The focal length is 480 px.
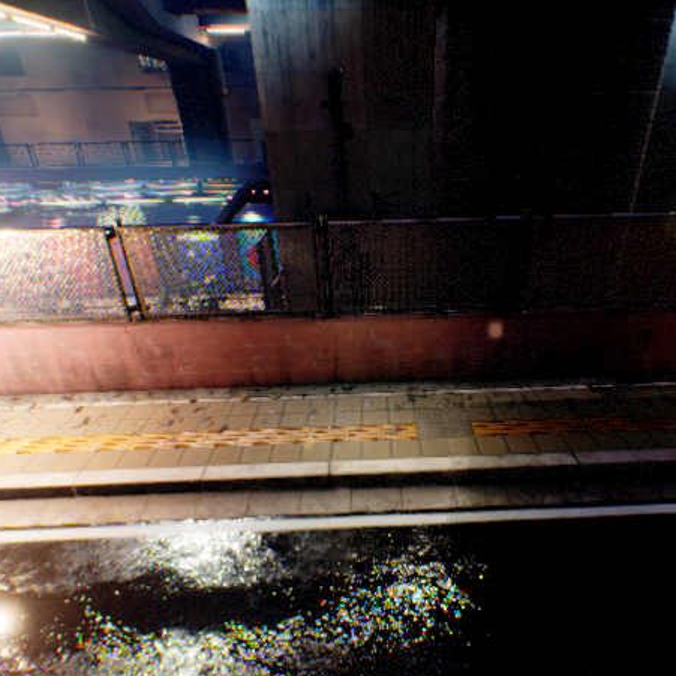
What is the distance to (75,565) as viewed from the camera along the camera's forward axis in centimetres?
454

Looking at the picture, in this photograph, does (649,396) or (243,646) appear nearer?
(243,646)

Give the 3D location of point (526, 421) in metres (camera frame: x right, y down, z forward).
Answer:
(2.39, 1.08, 5.74)

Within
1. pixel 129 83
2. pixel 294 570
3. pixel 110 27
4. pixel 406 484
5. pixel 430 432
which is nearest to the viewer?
pixel 294 570

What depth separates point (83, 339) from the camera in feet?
22.5

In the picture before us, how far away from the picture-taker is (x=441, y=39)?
23.7 ft

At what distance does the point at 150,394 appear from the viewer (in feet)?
23.1

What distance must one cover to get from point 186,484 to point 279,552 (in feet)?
4.70

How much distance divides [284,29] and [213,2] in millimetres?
12364

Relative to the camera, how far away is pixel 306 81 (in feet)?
51.3

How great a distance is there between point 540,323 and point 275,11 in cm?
1318

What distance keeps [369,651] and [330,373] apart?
3.92m

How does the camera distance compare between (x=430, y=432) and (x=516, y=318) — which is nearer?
(x=430, y=432)

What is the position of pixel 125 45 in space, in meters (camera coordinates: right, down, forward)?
(-9.47, -13.06, 24.90)

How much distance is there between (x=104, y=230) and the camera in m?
6.21

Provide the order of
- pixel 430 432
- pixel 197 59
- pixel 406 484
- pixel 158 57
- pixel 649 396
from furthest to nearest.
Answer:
pixel 197 59 → pixel 158 57 → pixel 649 396 → pixel 430 432 → pixel 406 484

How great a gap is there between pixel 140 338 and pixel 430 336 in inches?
154

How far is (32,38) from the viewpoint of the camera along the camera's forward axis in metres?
45.6

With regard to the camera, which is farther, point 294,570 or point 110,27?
point 110,27

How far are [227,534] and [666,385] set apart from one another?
6082 millimetres

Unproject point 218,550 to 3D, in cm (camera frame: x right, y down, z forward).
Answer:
(-113, 207, 454)

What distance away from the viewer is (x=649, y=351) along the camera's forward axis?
253 inches

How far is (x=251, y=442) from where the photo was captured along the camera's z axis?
5780 mm
